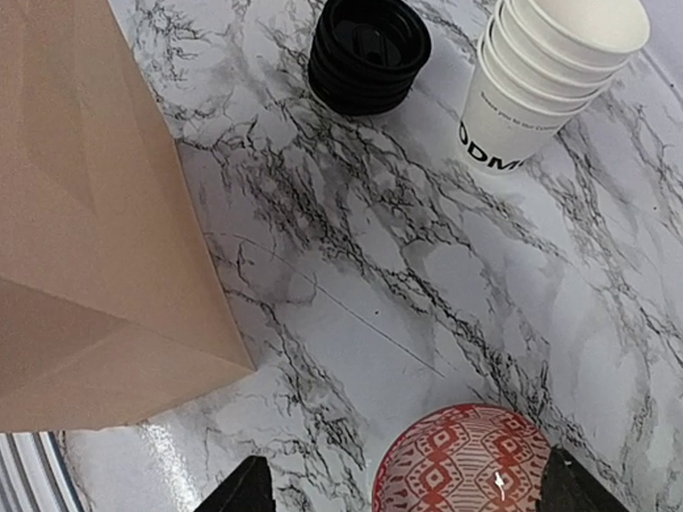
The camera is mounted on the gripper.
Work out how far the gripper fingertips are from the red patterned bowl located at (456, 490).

8.6 inches

